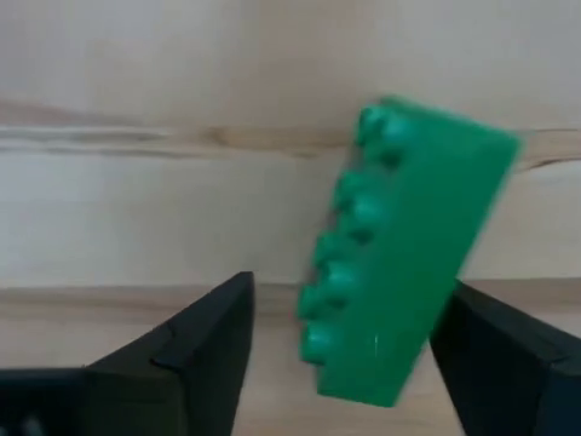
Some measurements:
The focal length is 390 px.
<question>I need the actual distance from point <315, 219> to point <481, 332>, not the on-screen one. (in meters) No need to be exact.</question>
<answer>0.05</answer>
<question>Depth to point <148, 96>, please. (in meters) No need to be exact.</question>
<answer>0.10</answer>
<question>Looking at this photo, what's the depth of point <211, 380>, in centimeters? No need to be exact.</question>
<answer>7</answer>
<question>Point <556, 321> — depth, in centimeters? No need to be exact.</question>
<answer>13</answer>
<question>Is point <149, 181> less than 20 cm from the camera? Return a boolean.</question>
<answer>true</answer>
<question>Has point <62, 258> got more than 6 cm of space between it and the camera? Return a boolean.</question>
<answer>true</answer>
